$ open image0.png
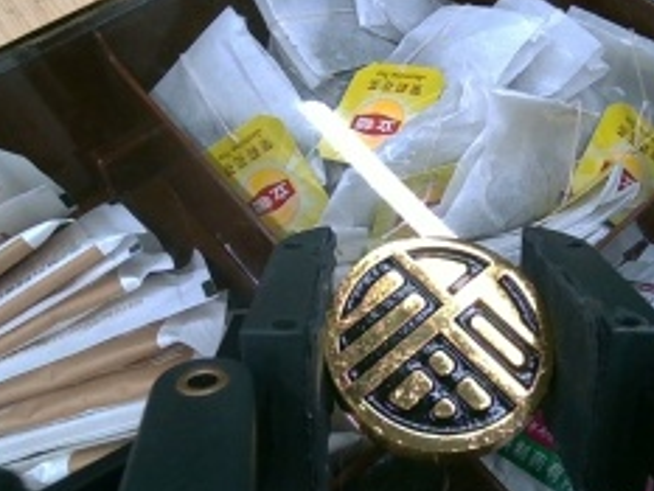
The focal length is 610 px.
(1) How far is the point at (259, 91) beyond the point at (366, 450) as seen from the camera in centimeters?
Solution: 5.4 cm.
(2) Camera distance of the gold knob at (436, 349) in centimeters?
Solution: 8.0 cm.
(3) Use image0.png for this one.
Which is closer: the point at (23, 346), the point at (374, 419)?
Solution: The point at (374, 419).
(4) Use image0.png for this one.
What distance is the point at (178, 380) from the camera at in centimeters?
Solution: 6.8 cm.
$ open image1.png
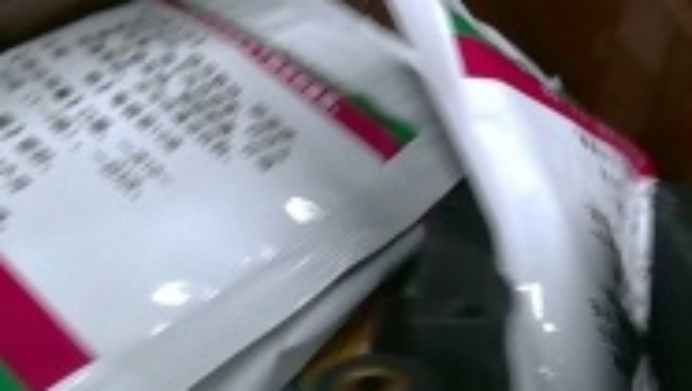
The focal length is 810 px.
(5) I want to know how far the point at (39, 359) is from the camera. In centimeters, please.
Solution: 9.0 cm.
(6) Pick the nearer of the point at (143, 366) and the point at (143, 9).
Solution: The point at (143, 366).
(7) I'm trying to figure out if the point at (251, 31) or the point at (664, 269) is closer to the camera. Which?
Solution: The point at (664, 269).
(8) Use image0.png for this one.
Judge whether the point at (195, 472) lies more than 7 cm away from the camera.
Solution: No.
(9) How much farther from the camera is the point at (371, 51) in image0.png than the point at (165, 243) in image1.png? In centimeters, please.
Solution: 7.8 cm.
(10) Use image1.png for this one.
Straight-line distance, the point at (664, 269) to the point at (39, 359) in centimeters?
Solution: 6.6 cm.
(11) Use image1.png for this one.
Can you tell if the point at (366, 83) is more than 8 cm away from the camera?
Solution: Yes.
